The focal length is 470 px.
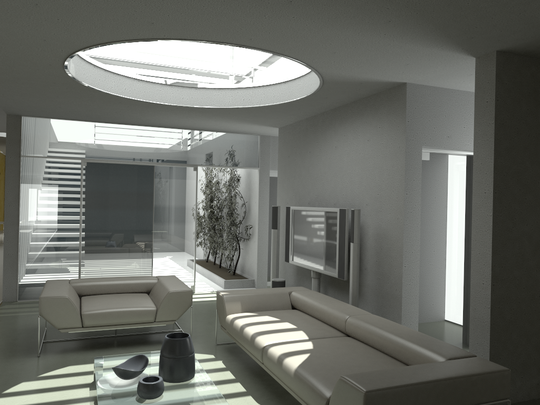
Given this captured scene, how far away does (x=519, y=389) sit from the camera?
12.0 feet

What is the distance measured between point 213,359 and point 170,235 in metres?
3.42

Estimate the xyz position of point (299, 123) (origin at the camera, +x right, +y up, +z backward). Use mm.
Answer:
(420, 1140, -6715)

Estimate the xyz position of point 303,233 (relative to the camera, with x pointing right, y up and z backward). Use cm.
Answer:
(43, -40, -601)

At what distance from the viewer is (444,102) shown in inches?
184

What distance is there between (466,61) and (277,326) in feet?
8.96

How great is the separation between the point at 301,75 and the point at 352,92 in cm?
63

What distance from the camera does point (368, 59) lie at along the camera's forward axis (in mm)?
3827

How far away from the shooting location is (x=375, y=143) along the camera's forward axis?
196 inches

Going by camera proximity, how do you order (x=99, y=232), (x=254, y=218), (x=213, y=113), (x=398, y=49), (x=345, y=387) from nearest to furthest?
1. (x=345, y=387)
2. (x=398, y=49)
3. (x=213, y=113)
4. (x=99, y=232)
5. (x=254, y=218)

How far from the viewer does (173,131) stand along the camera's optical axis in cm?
763

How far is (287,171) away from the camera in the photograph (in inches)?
279

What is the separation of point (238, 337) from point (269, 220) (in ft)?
14.5

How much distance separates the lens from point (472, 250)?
370 centimetres

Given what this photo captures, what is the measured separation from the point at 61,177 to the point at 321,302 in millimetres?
4631

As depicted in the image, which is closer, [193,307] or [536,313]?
[536,313]

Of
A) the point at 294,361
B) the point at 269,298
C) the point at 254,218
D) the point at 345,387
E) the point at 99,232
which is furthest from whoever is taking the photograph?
the point at 254,218

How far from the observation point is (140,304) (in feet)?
16.0

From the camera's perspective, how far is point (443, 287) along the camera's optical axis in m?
4.90

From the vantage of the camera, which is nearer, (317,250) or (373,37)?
(373,37)

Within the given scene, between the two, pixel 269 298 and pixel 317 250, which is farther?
pixel 317 250

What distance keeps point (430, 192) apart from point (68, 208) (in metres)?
5.19

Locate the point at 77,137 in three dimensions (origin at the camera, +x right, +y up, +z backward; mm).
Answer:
(-2919, 978, -7083)
